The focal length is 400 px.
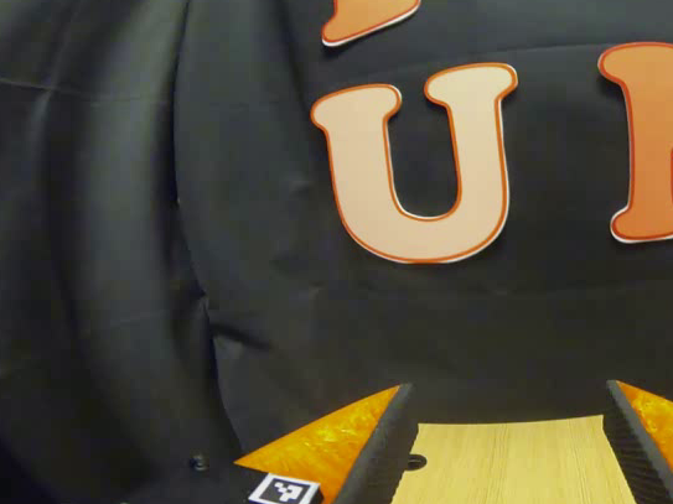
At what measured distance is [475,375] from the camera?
1.898 ft

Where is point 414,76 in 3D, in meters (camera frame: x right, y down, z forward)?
(0.088, -0.266, 0.479)

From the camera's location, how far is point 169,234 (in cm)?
51.3

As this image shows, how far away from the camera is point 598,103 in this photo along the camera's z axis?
1.267ft

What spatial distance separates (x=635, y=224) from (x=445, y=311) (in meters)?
0.31

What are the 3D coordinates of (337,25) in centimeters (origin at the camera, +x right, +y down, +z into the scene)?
(-3.2, -37.1, 50.9)

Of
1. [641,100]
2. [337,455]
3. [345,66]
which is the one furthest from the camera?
[345,66]

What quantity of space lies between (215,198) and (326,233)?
178 mm

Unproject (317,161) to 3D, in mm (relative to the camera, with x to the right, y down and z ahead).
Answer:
(-32, -145, 571)

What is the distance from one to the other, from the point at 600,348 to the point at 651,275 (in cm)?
15.3

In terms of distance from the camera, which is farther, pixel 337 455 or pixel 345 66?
pixel 345 66

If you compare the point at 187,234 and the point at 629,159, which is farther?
the point at 187,234

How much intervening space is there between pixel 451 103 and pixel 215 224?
38.3 centimetres

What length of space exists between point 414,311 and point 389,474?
0.48 meters

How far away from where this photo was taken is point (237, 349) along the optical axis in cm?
60.1

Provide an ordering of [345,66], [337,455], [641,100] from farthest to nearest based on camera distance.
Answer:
1. [345,66]
2. [641,100]
3. [337,455]

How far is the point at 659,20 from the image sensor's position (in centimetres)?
31.1

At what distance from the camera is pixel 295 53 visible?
0.55m

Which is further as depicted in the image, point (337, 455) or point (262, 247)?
point (262, 247)

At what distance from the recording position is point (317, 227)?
0.59 m

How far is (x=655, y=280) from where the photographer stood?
41.9cm

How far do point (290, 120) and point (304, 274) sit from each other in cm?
25.9

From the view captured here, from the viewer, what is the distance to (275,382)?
63.8 centimetres
